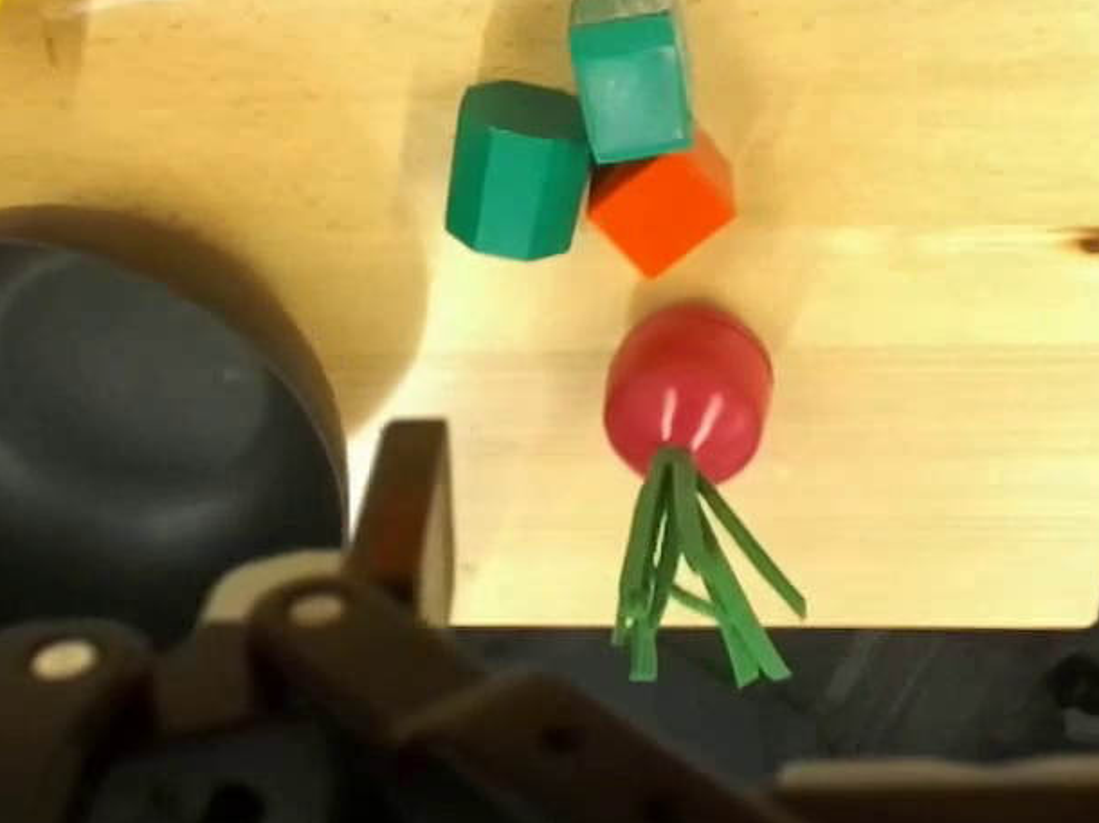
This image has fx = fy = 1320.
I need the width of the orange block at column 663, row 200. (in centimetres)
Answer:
4.2 centimetres
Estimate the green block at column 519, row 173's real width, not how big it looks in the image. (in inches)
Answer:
The green block at column 519, row 173: about 1.6 inches.
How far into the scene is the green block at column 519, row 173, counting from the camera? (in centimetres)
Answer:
I'd say 37.9 centimetres.
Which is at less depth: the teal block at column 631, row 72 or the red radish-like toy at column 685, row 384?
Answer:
Pretty sure it's the teal block.
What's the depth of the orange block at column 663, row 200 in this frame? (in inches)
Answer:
I'd say 15.2 inches.
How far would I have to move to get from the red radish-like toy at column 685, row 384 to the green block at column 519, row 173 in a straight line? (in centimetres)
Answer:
About 8.3 centimetres.
